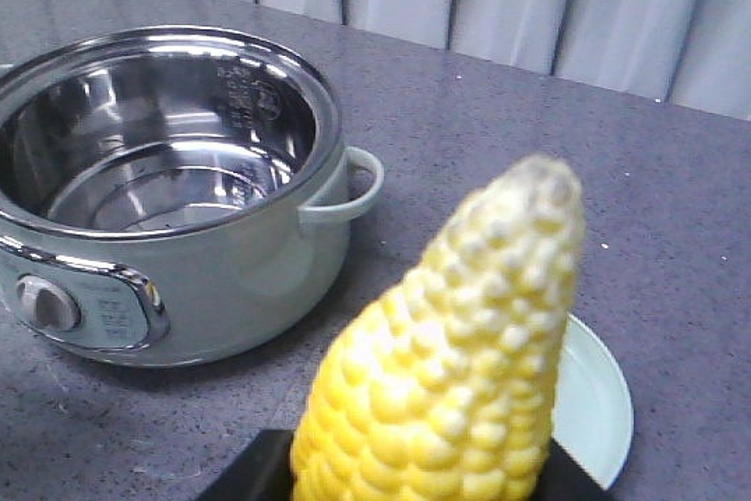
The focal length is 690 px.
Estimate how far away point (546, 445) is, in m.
0.102
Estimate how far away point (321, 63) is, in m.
0.754
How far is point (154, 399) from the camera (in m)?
0.454
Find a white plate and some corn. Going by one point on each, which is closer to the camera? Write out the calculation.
White plate: at (592, 413), depth ≈ 44.3 cm
Corn: at (422, 441), depth ≈ 9.3 cm
Depths: 9.3 < 44.3
Closer: corn
